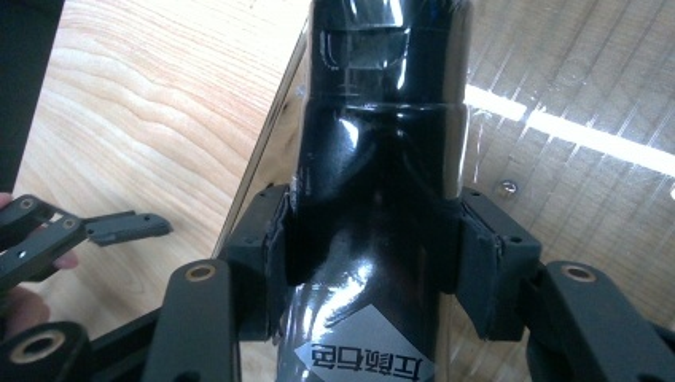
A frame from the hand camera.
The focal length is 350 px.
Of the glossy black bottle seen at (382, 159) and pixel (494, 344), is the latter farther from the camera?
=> yes
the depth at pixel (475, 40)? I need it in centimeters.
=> Maybe 15.4 cm.
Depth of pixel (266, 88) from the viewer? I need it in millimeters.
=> Roughly 199 mm from the viewpoint.
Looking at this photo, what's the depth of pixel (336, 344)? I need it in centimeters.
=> It's about 7.7 cm away.
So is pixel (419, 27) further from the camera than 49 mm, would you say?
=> yes
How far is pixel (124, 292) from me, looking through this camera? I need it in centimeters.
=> I'd say 25.5 cm.
